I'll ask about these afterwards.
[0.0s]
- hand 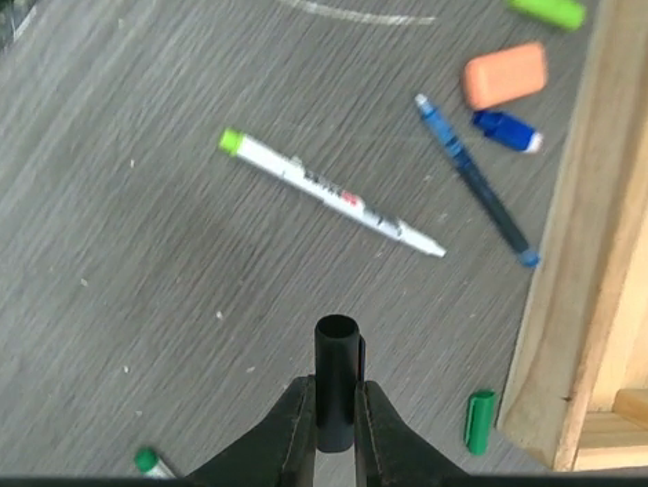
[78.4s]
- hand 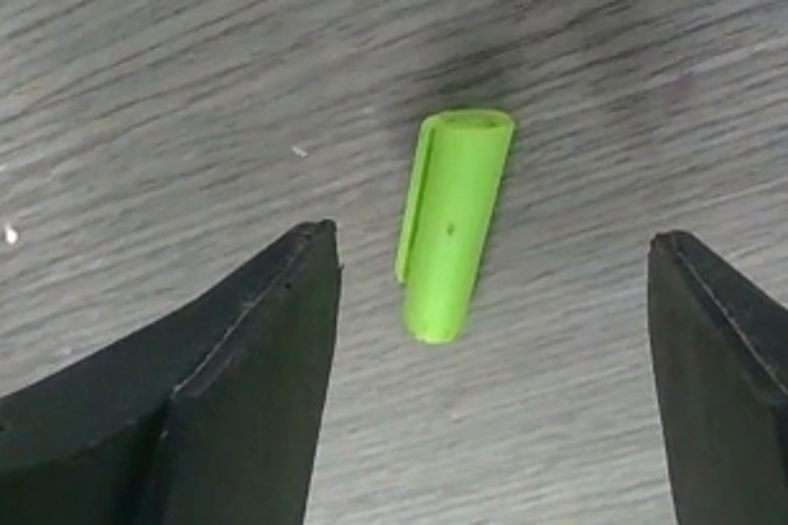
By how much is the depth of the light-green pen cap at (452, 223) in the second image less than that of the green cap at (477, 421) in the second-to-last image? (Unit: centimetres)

17.3 cm

